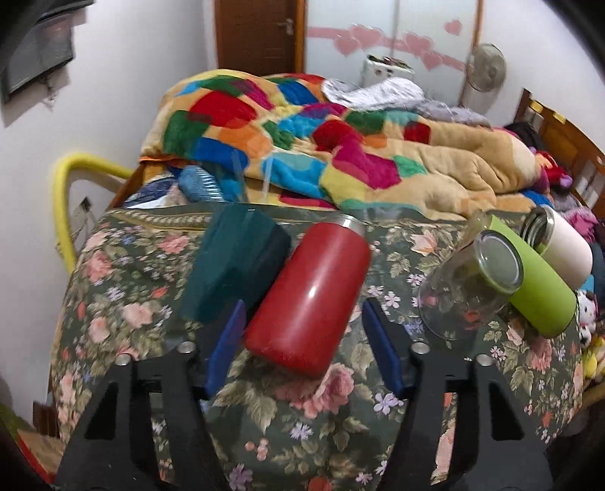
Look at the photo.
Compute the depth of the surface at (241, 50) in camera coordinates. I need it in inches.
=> Approx. 69.6 inches
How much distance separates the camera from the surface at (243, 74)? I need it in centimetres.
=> Approx. 62.9 centimetres
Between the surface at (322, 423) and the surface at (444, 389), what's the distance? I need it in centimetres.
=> Approx. 12.5 centimetres
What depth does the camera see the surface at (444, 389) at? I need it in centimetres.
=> Approx. 5.0 centimetres
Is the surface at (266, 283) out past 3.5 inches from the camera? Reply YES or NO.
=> YES
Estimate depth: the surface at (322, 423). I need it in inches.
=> Approx. 5.3 inches
